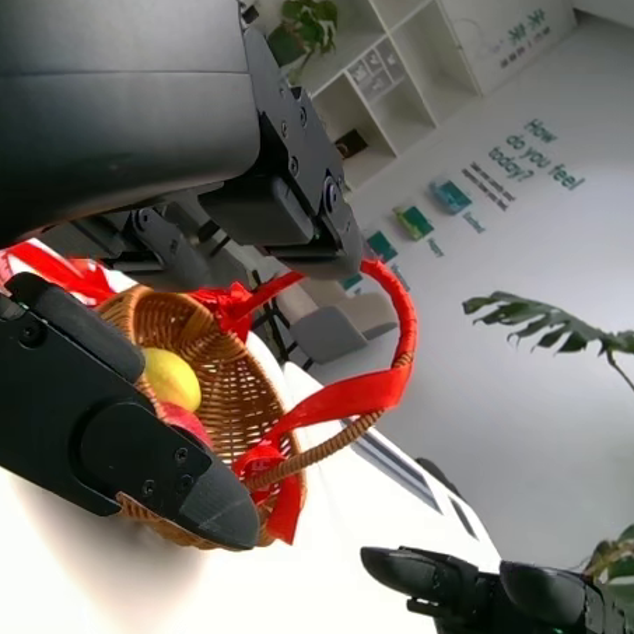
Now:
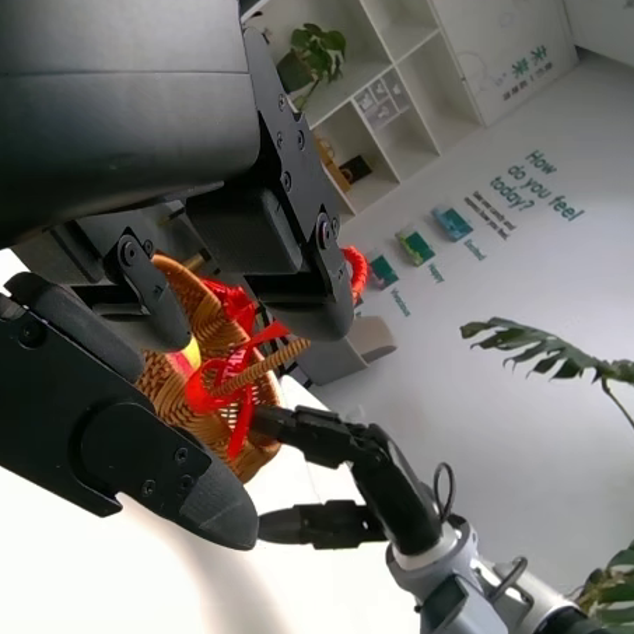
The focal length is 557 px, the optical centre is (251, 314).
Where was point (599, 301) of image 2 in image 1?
[601, 271]
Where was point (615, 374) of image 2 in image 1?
[621, 346]
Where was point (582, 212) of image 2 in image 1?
[583, 180]
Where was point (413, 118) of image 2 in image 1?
[409, 89]
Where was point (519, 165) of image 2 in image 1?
[518, 135]
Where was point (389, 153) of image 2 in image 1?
[385, 126]
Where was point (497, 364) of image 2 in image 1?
[501, 340]
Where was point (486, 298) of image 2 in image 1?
[487, 273]
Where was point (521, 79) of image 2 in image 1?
[518, 45]
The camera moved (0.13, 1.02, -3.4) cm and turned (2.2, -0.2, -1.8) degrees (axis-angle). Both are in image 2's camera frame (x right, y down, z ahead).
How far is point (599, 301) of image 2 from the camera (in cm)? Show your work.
Same point in image 1: (601, 271)
Lens distortion: small
With the camera's turn undone = (601, 271) rotated by (-2.2, 0.2, 1.8) degrees = (604, 303)
Parallax in x = 604 − 599 = 5 px, too small to triangulate
Depth ≈ 272.4 cm
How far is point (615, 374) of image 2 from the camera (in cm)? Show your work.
Same point in image 1: (621, 346)
Lens distortion: small
With the camera's turn undone = (621, 346) rotated by (-2.2, 0.2, 1.8) degrees = (624, 379)
Parallax in x = 624 − 615 = 9 px, too small to triangulate
Depth ≈ 168.6 cm
